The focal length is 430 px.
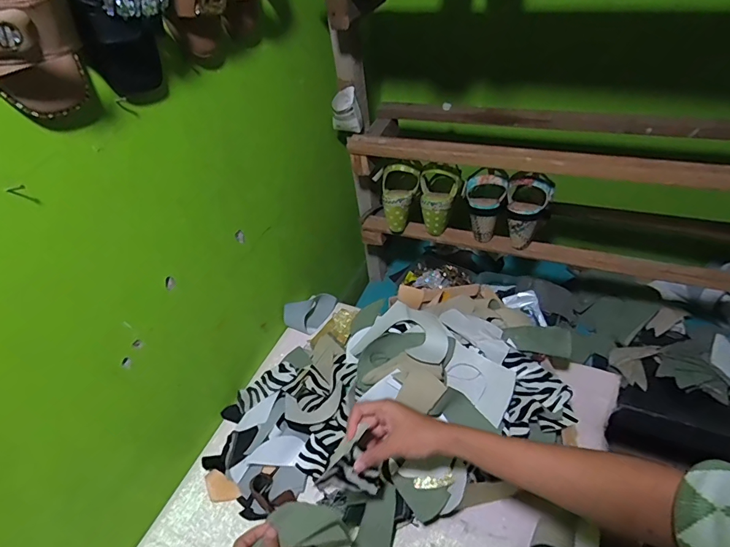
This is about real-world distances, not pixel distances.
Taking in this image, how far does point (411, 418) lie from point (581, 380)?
0.40m

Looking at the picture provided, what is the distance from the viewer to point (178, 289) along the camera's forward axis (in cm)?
61.7

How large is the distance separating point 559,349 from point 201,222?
0.58 meters

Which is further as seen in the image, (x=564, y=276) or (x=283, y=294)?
(x=564, y=276)

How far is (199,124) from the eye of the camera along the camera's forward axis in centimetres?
59.1

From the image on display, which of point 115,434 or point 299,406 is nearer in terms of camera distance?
point 115,434

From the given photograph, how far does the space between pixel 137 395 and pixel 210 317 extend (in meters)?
0.16

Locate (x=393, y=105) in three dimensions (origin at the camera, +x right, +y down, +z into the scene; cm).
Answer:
(6.4, -38.0, 97.5)

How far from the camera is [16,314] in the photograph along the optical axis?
437 mm

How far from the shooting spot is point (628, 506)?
38.3cm

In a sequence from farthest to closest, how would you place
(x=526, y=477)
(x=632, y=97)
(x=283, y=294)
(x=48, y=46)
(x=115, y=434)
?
(x=632, y=97)
(x=283, y=294)
(x=115, y=434)
(x=526, y=477)
(x=48, y=46)

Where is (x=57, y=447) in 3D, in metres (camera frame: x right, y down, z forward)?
(-0.357, 0.202, 0.503)

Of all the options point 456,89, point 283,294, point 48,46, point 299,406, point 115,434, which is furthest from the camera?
point 456,89

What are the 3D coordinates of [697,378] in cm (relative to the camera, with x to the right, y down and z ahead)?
(66.3, 21.0, 86.3)

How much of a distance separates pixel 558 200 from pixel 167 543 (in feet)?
3.27

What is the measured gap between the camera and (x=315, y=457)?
68.9cm

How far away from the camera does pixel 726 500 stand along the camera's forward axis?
31.0 cm

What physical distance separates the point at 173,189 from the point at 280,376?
1.231 ft

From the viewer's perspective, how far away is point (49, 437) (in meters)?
0.49

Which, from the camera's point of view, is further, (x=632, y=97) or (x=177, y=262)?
(x=632, y=97)

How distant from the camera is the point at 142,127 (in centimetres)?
51.2

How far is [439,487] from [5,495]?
0.50 m

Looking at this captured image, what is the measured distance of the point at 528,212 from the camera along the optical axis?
0.80m
